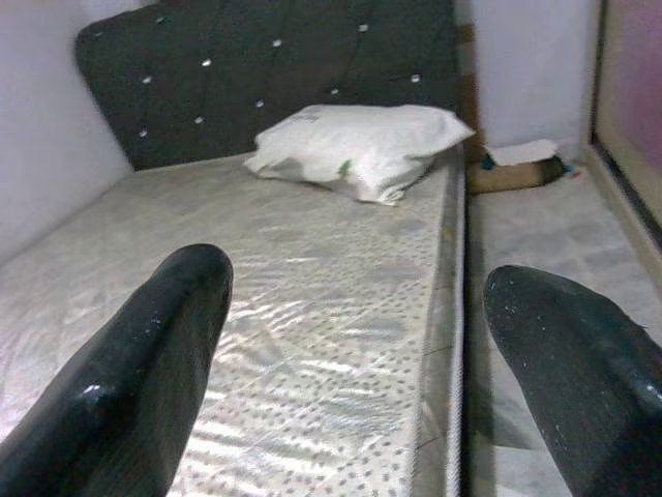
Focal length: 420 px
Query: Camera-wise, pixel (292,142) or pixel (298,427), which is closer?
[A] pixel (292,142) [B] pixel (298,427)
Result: [B]
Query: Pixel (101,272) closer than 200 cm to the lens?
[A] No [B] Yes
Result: [B]
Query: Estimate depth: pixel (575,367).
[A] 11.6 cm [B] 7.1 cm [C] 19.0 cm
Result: [B]
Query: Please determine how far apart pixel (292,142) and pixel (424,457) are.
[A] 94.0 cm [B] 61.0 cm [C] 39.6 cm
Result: [A]
